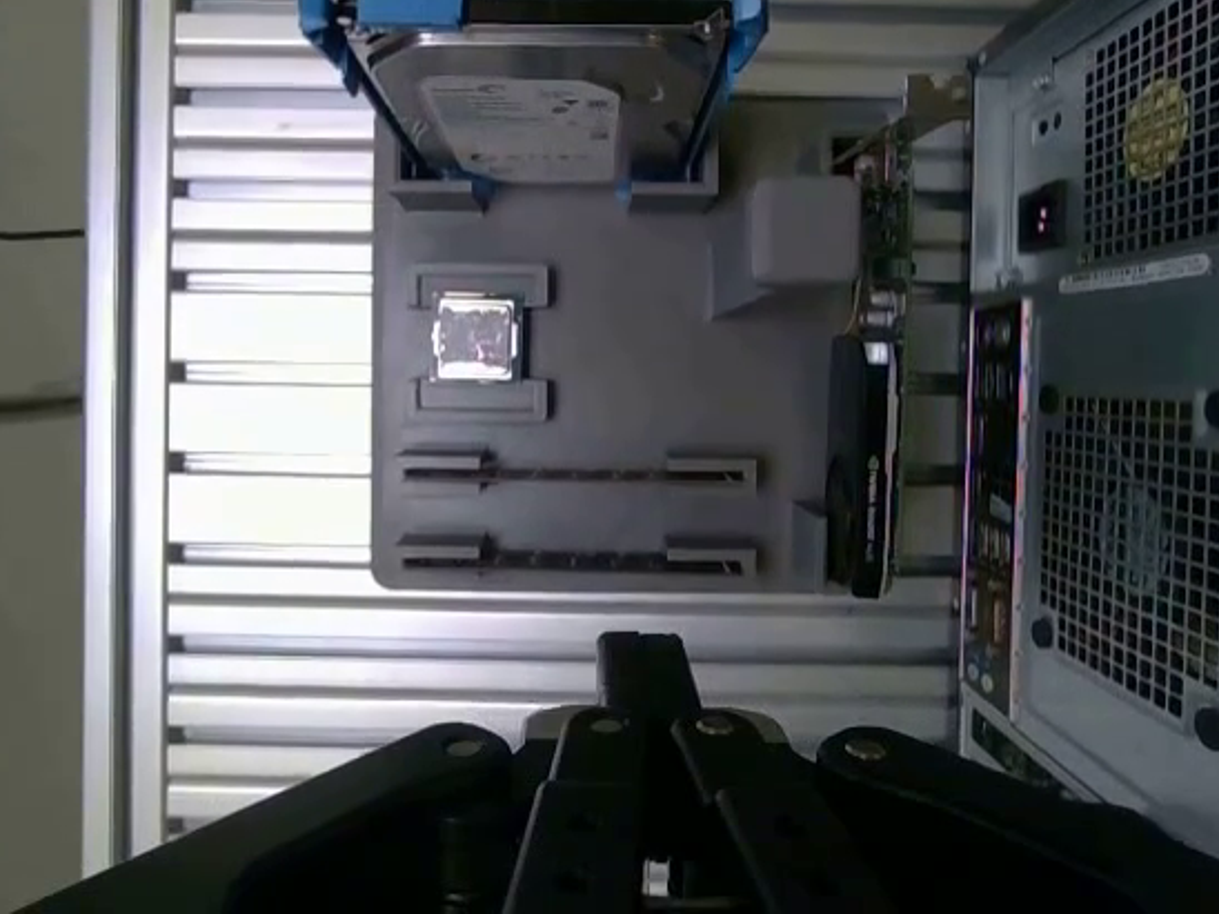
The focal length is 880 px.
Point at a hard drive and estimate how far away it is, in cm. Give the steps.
Pixel: (526, 74)
Opposite edges: (334, 64), (734, 77)
Size in the image = √((734 - 334)² + (77 - 64)²) = 400 px
Actual size ≈ 11.1 cm
Distance = focal length × actual size / size in the image = 880 × 11.1 / 400 = 24.4 cm
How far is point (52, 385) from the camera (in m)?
1.194
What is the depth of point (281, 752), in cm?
38.1
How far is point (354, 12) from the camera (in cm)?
22.0
